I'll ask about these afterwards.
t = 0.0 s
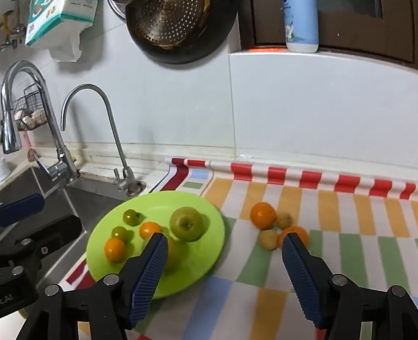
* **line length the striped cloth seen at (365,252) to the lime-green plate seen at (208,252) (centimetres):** 23
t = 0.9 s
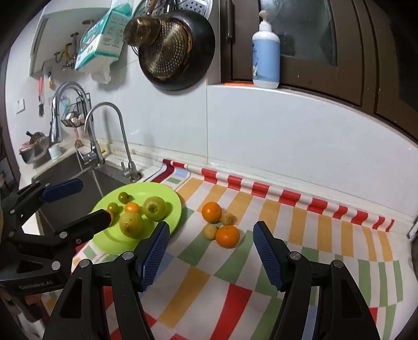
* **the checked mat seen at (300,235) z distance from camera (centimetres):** 28
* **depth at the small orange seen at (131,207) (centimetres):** 31
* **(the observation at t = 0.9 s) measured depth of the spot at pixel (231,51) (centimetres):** 31
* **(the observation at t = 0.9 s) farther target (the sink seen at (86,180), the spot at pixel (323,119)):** sink seen at (86,180)
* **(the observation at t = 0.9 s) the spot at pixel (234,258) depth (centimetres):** 25
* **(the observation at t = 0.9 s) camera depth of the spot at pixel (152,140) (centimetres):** 50
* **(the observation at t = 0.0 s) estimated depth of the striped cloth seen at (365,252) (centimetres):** 24
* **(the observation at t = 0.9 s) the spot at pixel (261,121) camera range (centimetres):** 32
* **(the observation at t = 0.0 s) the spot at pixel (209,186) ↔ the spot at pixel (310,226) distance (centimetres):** 21
